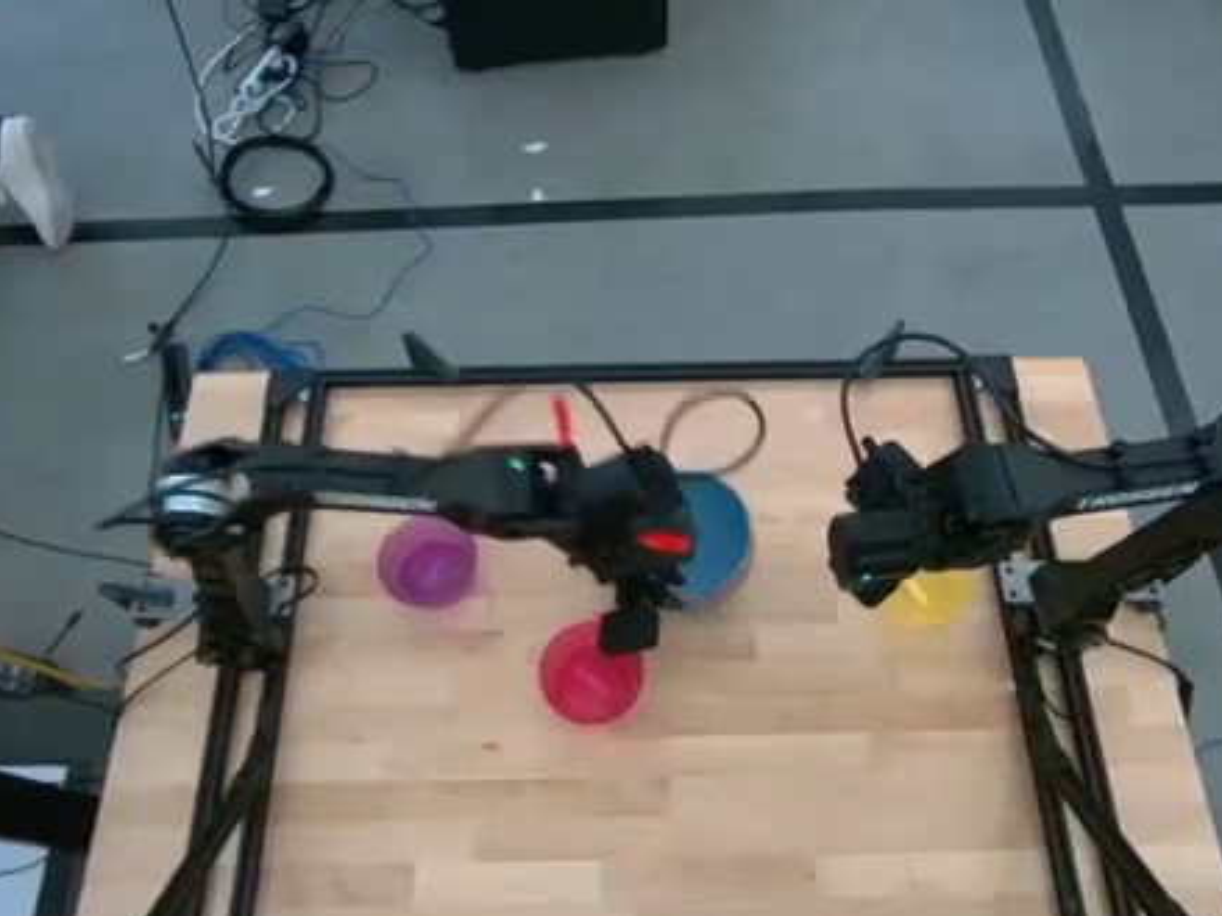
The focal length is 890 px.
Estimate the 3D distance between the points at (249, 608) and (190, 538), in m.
0.239
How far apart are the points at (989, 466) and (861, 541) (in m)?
0.111
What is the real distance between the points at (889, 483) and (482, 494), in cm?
35.6
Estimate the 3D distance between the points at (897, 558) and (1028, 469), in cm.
11.9
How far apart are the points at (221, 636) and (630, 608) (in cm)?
42.3
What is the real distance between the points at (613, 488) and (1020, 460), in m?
0.312
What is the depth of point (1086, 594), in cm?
88.2
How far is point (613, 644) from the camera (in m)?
0.807
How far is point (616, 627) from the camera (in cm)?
81.0
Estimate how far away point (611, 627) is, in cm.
81.5
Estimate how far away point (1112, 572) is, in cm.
85.2
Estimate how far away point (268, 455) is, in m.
0.669
